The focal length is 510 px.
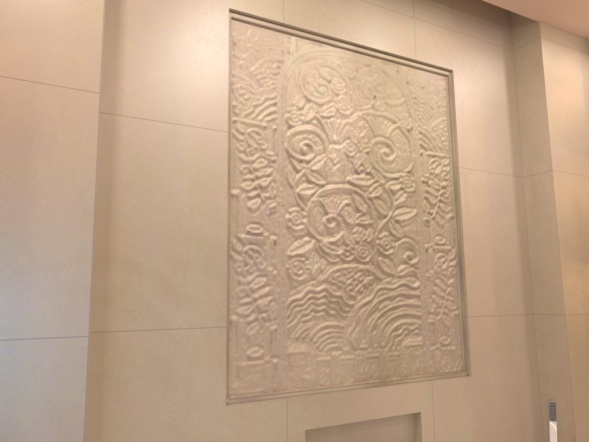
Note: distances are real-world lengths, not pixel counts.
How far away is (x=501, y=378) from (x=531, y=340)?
256mm

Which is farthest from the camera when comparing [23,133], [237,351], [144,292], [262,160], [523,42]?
[523,42]

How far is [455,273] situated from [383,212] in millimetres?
438

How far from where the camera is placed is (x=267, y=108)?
1824 mm

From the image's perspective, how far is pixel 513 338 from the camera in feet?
7.36

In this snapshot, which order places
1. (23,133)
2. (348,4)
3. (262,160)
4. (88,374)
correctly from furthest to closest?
(348,4) > (262,160) > (88,374) > (23,133)

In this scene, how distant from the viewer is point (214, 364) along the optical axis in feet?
5.18

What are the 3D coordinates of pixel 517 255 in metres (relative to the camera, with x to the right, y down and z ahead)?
(1.02, 0.16, 2.33)

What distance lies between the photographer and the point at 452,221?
7.20 ft

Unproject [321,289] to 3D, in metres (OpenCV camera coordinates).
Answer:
(0.10, 0.24, 1.83)

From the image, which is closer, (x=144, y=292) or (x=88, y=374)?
(x=88, y=374)

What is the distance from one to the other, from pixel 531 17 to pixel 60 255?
7.41 feet

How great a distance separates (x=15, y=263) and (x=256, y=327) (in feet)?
2.49

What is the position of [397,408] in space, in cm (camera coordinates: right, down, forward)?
(38, 70, 189)

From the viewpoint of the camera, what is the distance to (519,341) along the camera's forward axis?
2.26 meters

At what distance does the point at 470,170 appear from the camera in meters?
2.25

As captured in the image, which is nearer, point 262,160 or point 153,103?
point 153,103

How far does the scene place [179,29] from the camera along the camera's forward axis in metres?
1.67

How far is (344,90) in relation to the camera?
2004mm

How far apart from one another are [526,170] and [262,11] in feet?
4.71

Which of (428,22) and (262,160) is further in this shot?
(428,22)

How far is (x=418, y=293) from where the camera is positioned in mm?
2047

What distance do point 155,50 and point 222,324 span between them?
2.94 feet
